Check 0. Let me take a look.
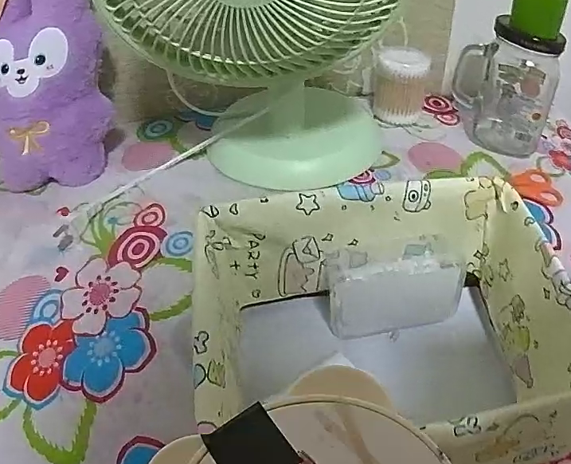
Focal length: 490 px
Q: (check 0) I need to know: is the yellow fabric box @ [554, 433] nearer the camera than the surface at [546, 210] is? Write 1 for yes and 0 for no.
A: 1
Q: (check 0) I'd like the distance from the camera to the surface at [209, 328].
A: It's about 22.0 centimeters away.
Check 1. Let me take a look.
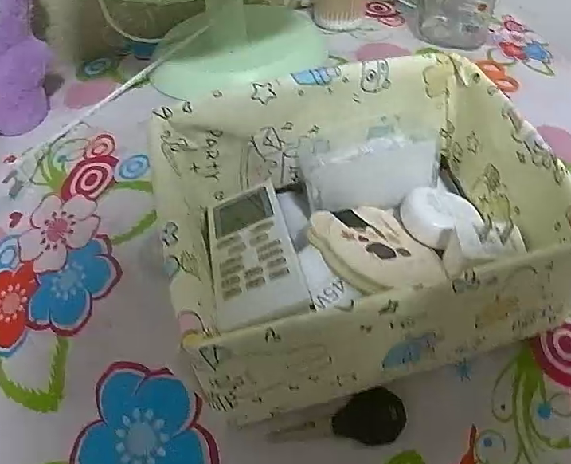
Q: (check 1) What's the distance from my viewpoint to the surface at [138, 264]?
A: Looks like 31.4 centimeters.
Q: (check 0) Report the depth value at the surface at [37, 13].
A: Somewhere near 39.7 centimeters.
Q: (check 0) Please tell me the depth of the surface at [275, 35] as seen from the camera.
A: 30.4 centimeters, roughly.
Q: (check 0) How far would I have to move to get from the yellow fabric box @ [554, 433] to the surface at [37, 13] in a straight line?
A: About 52.1 centimeters, straight-line.
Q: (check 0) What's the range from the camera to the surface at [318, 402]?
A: The camera is 11.4 centimeters from the surface at [318, 402].
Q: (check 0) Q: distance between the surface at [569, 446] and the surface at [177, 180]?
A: Around 39.1 centimeters.
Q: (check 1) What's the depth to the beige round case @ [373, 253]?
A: It's roughly 25.8 centimeters from the lens.
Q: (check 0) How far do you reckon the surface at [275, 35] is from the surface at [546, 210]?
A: I'd say 29.5 centimeters.
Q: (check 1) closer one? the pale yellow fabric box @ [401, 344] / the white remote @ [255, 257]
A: The pale yellow fabric box is closest.
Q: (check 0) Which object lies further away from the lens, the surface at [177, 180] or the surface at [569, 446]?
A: Probably the surface at [177, 180].
